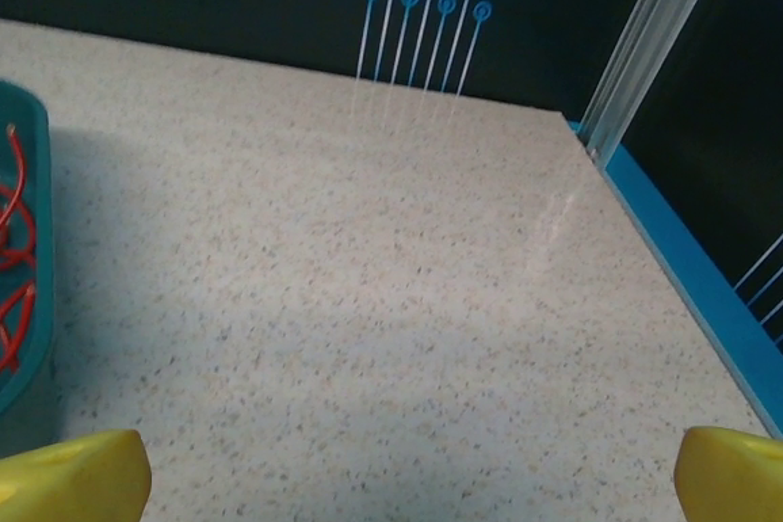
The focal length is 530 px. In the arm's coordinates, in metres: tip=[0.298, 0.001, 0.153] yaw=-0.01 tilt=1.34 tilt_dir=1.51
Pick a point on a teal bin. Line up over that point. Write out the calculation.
Teal bin: pixel (16, 423)
Spot straight below the gripper: below the picture
Error right in the picture ≈ -0.111 m
Error up in the picture ≈ 0.049 m
Picture right, in the arm's axes = (cos(yaw), sin(yaw)) = (cos(-0.01), sin(-0.01)) = (1.000, -0.010)
Picture up, in the arm's axes = (-sin(yaw), cos(yaw)) = (0.010, 1.000)
Move = error right * picture right + error up * picture up = -0.111 * (1.000, -0.010) + 0.049 * (0.010, 1.000) = (-0.111, 0.050) m
New position = tip + move = (0.298, 0.001) + (-0.111, 0.050) = (0.187, 0.051) m
Distance to move = sqrt((-0.111)^2 + 0.050^2) = 0.122 m
Lined up to begin with (within 0.02 m)? 0.122 >= 0.02, so no
